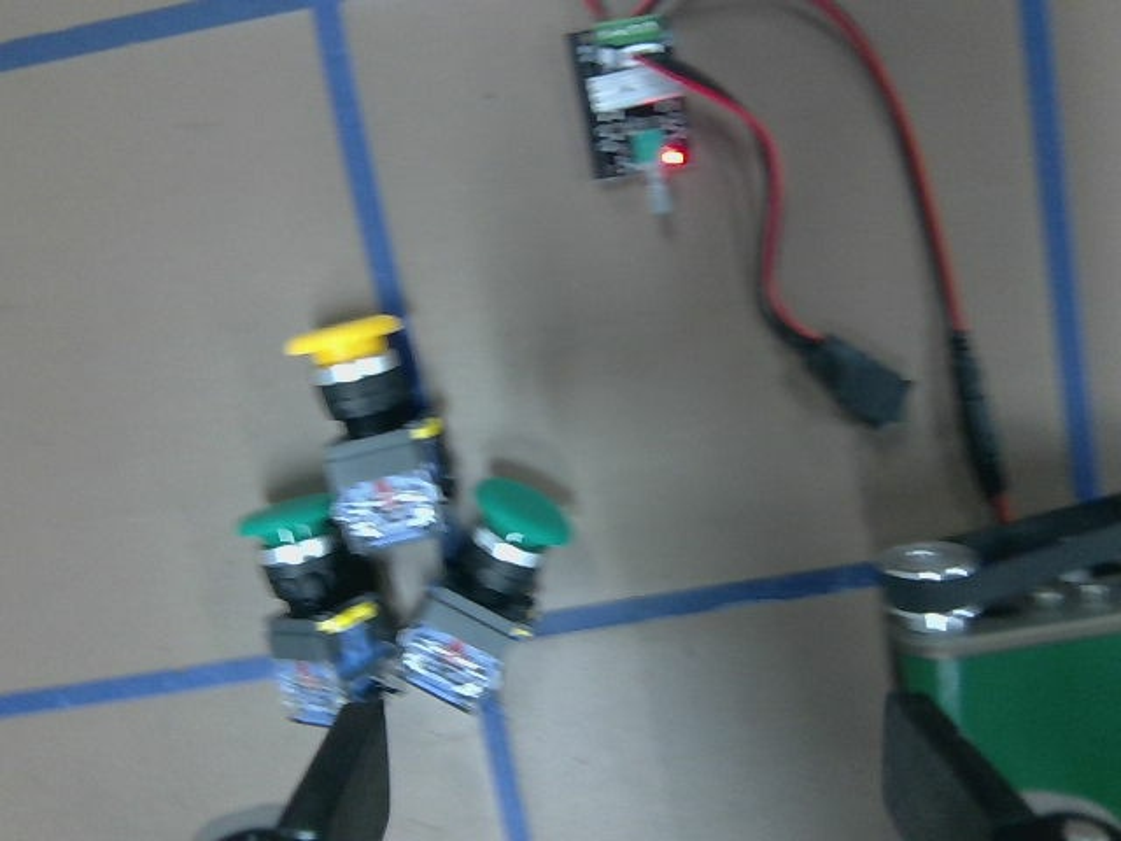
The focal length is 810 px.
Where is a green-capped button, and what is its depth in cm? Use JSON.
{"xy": [528, 521], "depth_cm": 27.8}
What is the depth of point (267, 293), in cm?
30.2
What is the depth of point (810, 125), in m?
0.29
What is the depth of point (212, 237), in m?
0.30
